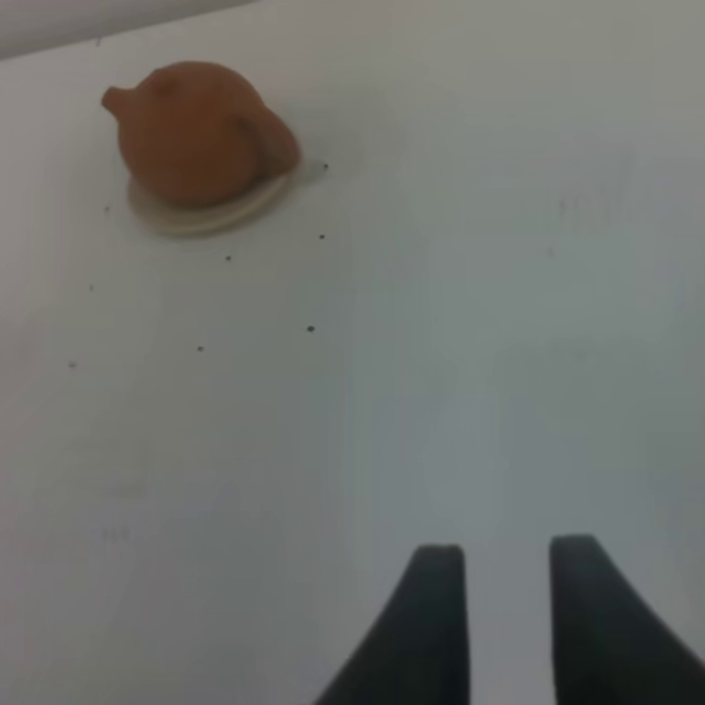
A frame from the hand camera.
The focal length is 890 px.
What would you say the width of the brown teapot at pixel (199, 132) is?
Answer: 8.5 cm
